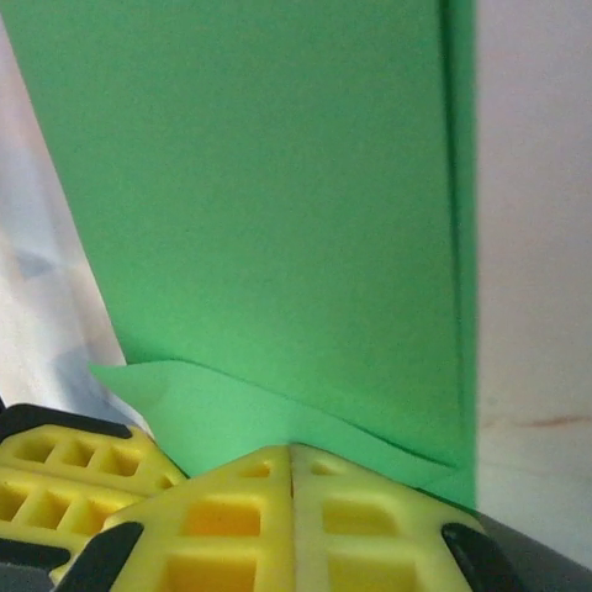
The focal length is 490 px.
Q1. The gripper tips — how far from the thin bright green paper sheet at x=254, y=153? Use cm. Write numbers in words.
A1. Six centimetres

